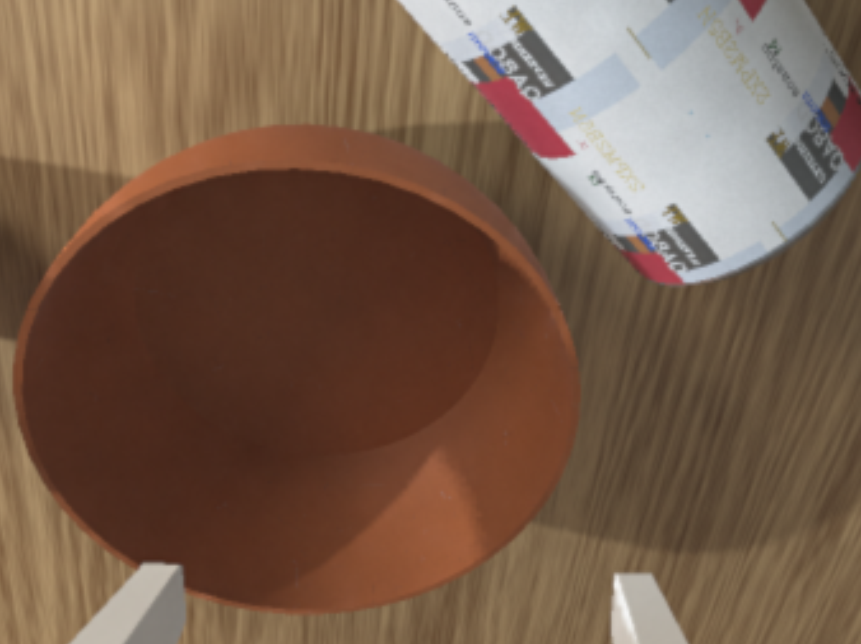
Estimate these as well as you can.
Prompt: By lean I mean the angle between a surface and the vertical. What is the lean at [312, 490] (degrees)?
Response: Approx. 25 deg

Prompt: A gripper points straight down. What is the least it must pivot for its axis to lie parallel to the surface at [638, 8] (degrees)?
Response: Approx. 86 deg

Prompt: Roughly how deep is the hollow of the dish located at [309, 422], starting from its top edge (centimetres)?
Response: Approx. 5.1 centimetres

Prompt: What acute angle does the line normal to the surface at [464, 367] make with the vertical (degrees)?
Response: Approx. 1 deg

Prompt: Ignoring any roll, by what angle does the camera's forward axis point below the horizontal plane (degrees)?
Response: Approx. 60 deg

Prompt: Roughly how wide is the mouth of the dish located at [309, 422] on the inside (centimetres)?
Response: Approx. 12.7 centimetres

